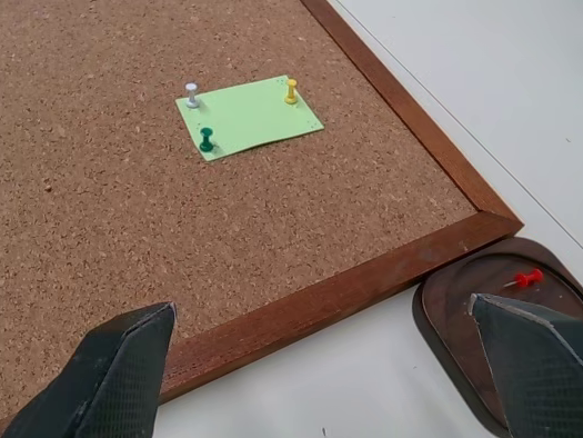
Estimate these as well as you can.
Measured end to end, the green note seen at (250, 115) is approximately 7.4 centimeters.
